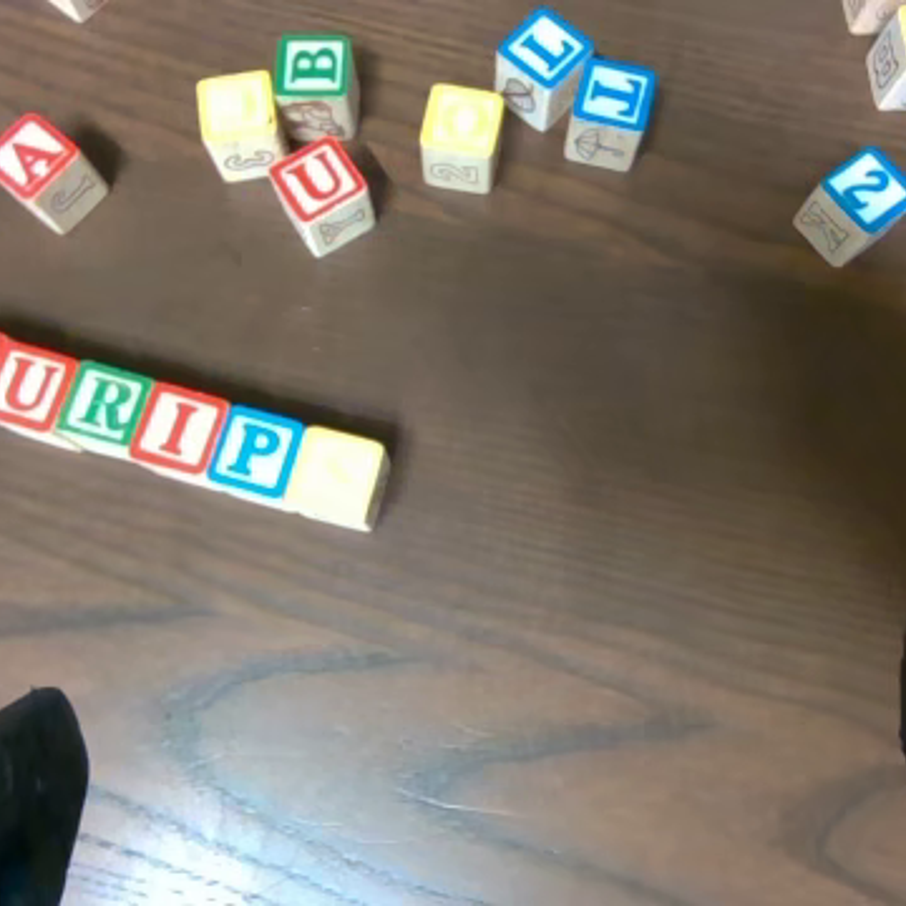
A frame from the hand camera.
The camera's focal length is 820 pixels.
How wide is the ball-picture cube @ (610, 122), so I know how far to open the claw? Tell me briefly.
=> Roughly 0.029 metres.
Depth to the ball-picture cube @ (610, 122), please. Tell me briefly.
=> Around 0.326 metres.
